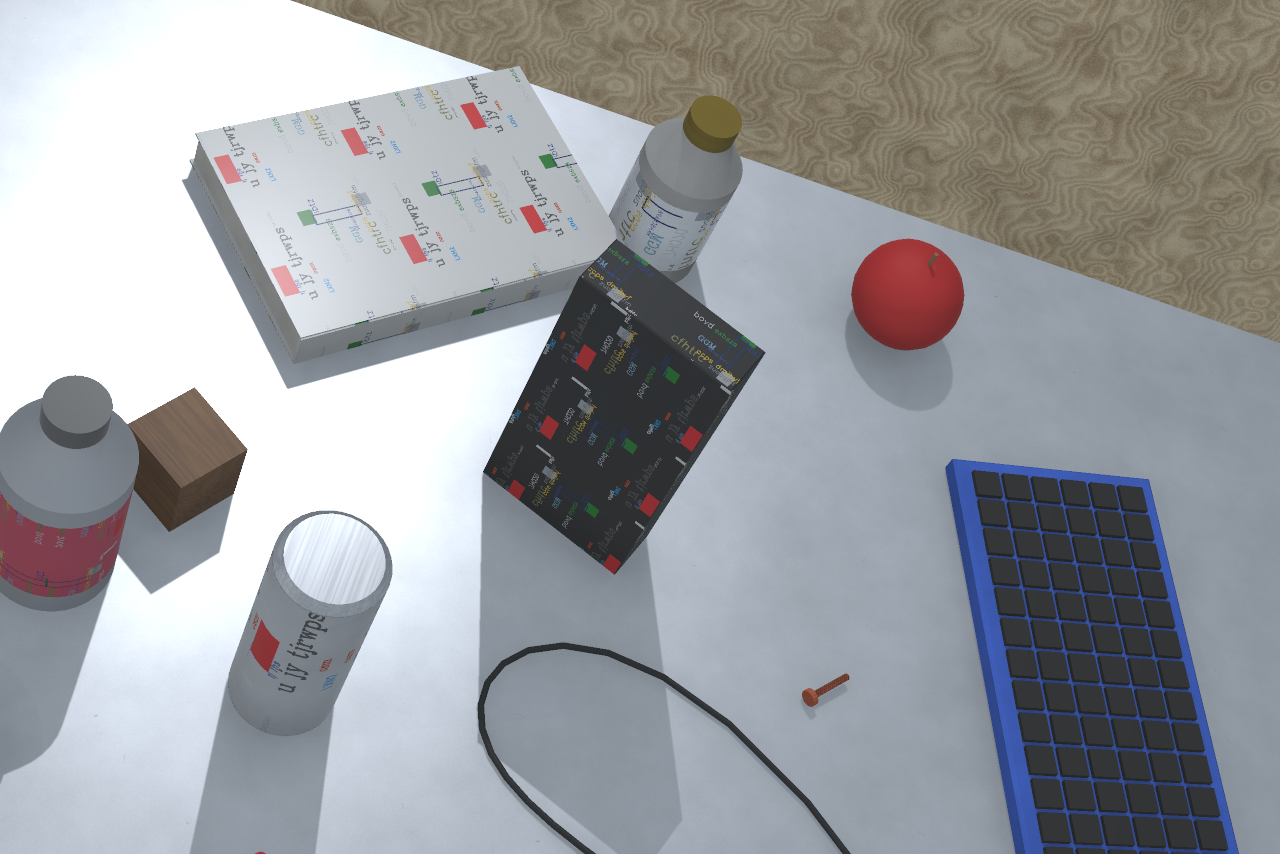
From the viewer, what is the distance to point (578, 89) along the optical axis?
170.3 centimetres

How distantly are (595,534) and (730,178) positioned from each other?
219mm

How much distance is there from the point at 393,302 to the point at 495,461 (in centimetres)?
10.6

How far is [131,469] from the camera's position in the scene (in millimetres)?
958

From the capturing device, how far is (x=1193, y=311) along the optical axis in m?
1.804

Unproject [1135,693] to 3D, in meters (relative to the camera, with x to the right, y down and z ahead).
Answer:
(0.274, 0.148, 1.175)

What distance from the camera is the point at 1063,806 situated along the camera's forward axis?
3.669 ft

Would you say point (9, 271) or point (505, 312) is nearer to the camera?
point (9, 271)

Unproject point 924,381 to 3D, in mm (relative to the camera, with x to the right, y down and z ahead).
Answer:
(170, -27, 1269)

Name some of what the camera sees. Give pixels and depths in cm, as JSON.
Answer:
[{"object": "block", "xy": [185, 459], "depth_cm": 103.3}, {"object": "bolt", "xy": [814, 695], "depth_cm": 111.6}]

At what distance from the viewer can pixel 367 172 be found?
1.189 metres

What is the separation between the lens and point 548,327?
3.942 feet

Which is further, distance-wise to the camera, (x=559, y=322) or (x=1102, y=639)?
(x=1102, y=639)

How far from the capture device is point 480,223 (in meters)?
1.195

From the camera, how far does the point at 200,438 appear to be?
1042mm

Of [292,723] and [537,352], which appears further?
[537,352]

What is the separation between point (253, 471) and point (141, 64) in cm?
27.2

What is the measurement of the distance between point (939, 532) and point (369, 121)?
401 mm
